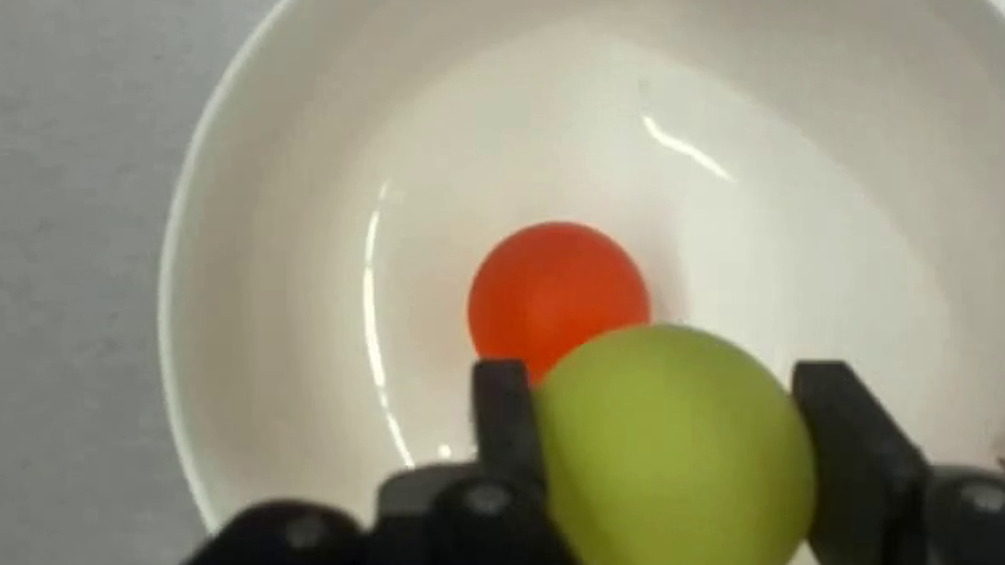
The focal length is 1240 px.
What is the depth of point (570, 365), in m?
0.17
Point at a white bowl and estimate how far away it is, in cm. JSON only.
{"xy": [658, 43], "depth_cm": 27.1}
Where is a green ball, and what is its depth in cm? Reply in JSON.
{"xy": [665, 414], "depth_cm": 15.5}
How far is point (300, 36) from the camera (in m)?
0.24
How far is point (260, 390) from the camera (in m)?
0.26
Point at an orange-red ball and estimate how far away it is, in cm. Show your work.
Position in the image: (560, 287)
Edge pixels: (472, 336), (625, 253)
Size in the image = √((625 − 472)² + (336 − 253)²) = 174 px
Actual size ≈ 3.8 cm
Distance from the camera = focal length × actual size / size in the image = 1240 × 3.8 / 174 = 27.1 cm
